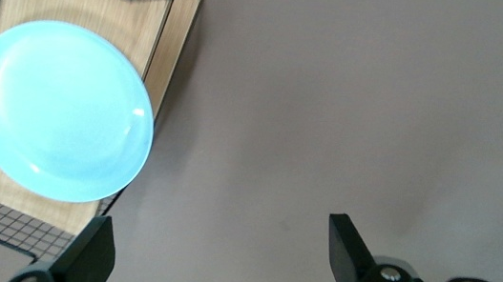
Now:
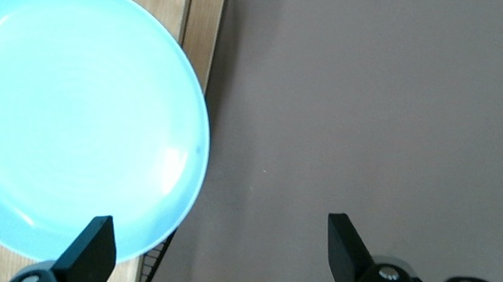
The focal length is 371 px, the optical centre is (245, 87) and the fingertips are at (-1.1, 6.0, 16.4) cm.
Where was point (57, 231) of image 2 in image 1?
[51, 175]
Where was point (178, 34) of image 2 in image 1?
[144, 68]
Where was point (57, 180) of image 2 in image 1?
[54, 144]
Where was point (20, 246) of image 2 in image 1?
[22, 179]
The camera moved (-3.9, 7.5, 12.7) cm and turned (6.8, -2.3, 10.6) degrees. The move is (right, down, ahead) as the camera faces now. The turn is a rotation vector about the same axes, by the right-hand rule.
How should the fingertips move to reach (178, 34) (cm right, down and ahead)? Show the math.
In image 1: (144, 68)
Lens distortion: small
Corrected for the turn = (144, 68) rotated by (-6.8, 2.3, -10.6) degrees = (162, 129)
Shift in y = 129 - 34 = 95 px
Pixels from centre = 129 - 87 = 42 px
Depth = (focal length * move down - pixels from centre * move ahead) / shift = (371 * 7.5 - 42 * 12.7) / 95 = (2782.5 - 533.4) / 95 = 2249.1 / 95 = 23.7 cm
Right of the camera = (x - centre x) * depth / focal length = (178 - 245) * 23.7 / 371 = -4.3 cm
Down from the camera = (y - centre y) * depth / focal length = (34 - 87) * 23.7 / 371 = -3.4 cm
Offset = (right, down, depth) - fingertips = (-4.3, -3.4, 23.7) - (-1.1, 6.0, 16.4) = (-3.2, -9.4, 7.3) cm
Between the fingers? no
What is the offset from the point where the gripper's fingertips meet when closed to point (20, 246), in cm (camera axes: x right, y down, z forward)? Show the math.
In image 1: (22, 179)
Lens distortion: small
Corrected for the turn = (22, 179) rotated by (-6.8, 2.3, -10.6) degrees = (58, 264)
Shift in x = 58 - 20 = 38 px
Pixels from centre = 58 - 245 = -187 px
Depth = (focal length * move right - pixels from centre * move ahead) / shift = (371 * (-3.9) - (-187) * 12.7) / 38 = (-1446.9 - (-2374.9)) / 38 = 928 / 38 = 24.4 cm
Right of the camera: about -15.0 cm
Down from the camera: about 10.6 cm
Offset = (right, down, depth) - fingertips = (-15.0, 10.6, 24.4) - (-1.1, 6.0, 16.4) = (-13.9, 4.6, 8.0) cm
Between the fingers? no
